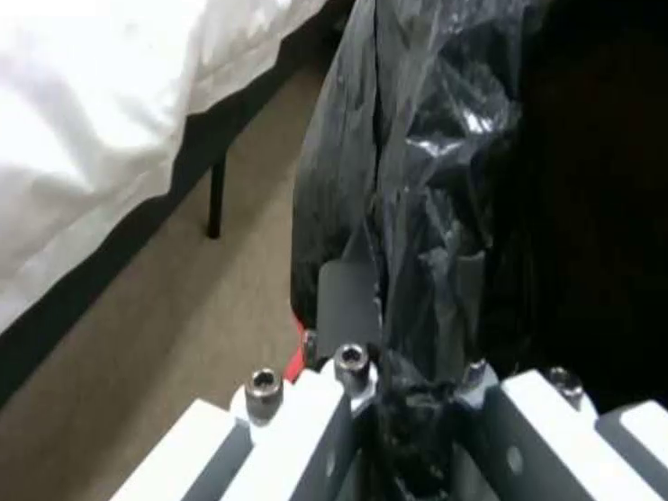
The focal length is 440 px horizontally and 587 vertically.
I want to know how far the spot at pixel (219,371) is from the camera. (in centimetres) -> Approximately 70.9 centimetres.
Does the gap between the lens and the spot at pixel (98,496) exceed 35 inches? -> No.
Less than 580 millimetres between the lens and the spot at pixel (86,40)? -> Yes.
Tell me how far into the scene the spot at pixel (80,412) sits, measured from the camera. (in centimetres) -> Approximately 60.7 centimetres.
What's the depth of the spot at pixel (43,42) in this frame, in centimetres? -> Approximately 25.7 centimetres.
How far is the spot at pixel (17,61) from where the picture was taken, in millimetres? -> Approximately 243 millimetres.
